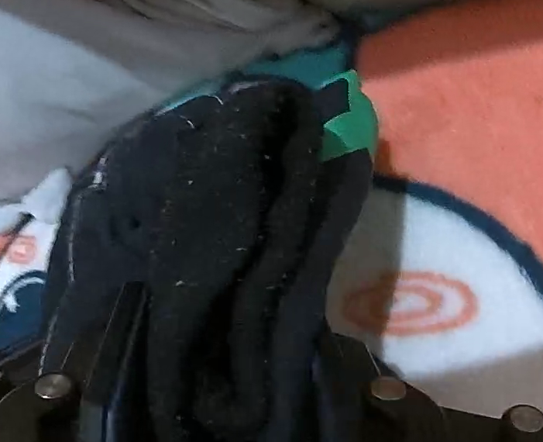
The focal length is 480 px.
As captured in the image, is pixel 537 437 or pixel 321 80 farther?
pixel 321 80

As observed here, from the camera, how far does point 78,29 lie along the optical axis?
0.215m

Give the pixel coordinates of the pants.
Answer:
[221, 227]

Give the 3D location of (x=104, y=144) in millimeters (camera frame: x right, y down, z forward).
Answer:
(-99, -44, 267)

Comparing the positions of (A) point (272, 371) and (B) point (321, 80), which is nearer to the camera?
(A) point (272, 371)

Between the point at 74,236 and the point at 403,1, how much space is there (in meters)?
0.170

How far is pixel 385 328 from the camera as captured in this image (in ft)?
0.499

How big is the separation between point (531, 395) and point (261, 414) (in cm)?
8.6

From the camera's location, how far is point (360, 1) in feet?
0.649

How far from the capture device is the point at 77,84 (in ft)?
0.742

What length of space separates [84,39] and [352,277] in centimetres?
17.4

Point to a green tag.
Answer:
(349, 122)

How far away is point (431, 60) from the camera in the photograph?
18.7 centimetres

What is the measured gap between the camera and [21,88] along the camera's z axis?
0.219 m

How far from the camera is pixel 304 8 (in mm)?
217

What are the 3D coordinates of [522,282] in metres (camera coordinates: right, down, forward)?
(0.080, 0.021, 0.135)

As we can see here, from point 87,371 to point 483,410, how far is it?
11.0 centimetres

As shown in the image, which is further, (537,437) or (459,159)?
(459,159)

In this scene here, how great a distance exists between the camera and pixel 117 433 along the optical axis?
0.074m
